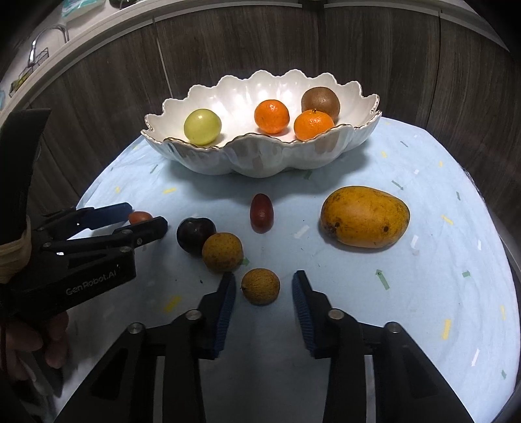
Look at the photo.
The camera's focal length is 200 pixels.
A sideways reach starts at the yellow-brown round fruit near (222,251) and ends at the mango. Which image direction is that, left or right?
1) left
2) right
2)
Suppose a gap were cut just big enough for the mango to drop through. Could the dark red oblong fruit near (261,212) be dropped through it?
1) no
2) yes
2)
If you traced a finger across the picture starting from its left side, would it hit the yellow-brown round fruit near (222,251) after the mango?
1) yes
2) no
2)
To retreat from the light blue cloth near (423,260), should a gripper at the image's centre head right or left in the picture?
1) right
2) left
2)
